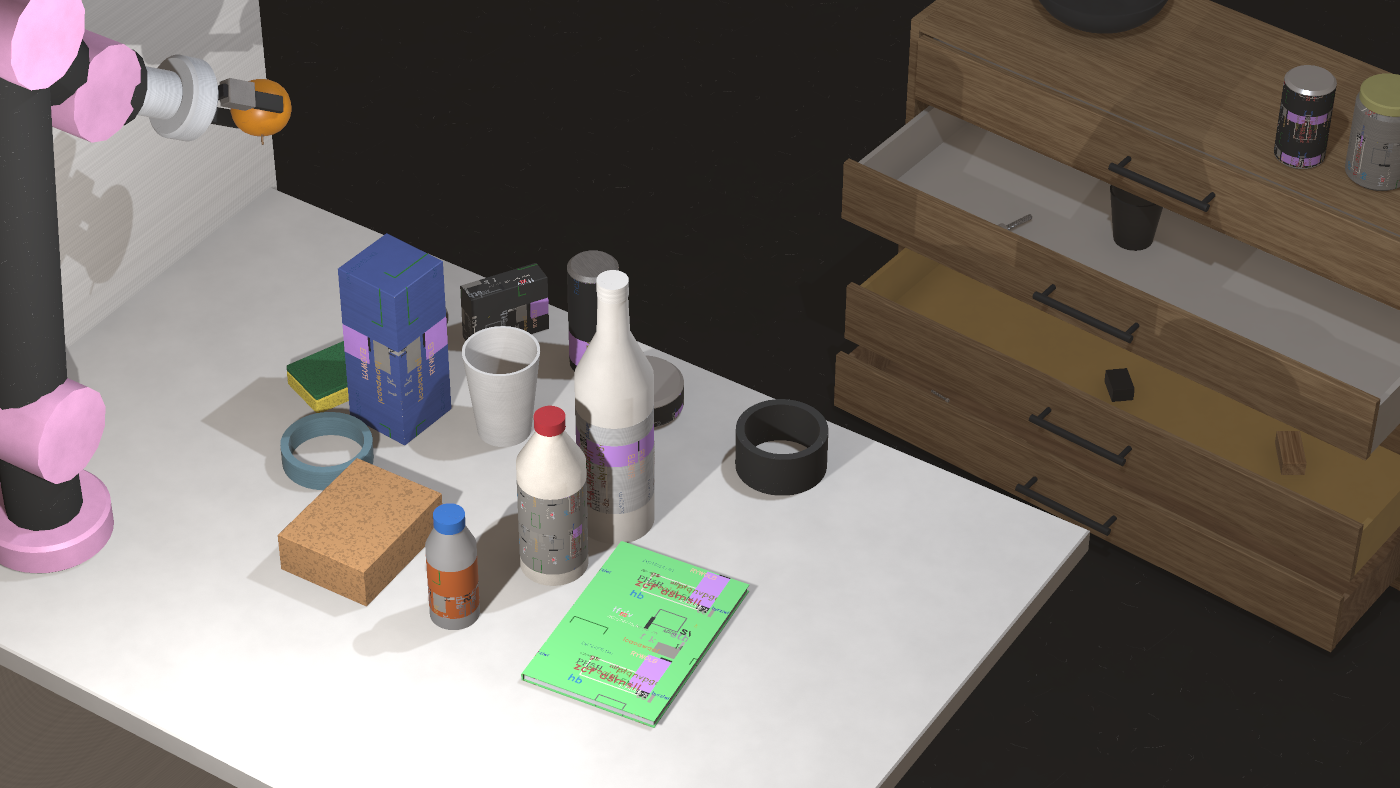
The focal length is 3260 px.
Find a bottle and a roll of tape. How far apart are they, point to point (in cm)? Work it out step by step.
Bottle: at (616, 421), depth ≈ 310.6 cm
Roll of tape: at (781, 466), depth ≈ 323.9 cm
Difference in the image plane ≈ 16.7 cm
Depth difference = 323.9 − 310.6 = 13.3 cm
Total distance = √(difference in the image plane² + depth difference²) = √(16.7² + 13.3²) = 21.3 cm
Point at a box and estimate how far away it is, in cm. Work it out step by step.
Position in the image: (359, 532)
Edges: (306, 507), (415, 555)
Span in the image = √((415 − 306)² + (555 − 507)²) = 119 px
True span ≈ 11.6 cm
Distance = focal length × true span / span in the image = 3260 × 11.6 / 119 = 317.8 cm
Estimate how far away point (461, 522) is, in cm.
304.6
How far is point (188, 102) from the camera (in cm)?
318.3
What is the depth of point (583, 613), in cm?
312.0
